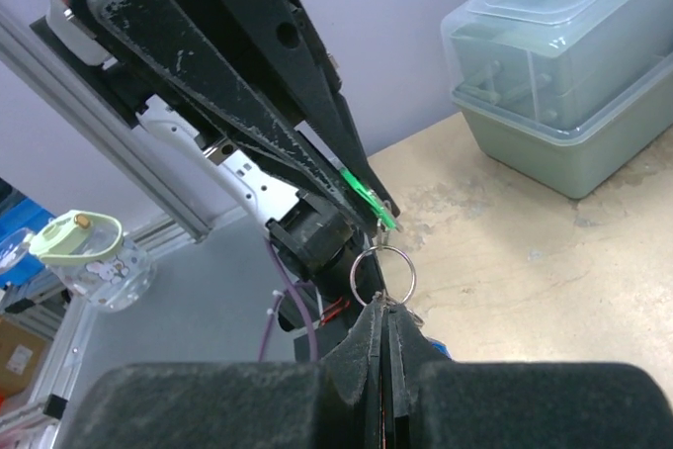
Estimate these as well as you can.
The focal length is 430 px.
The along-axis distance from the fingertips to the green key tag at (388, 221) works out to 38mm.
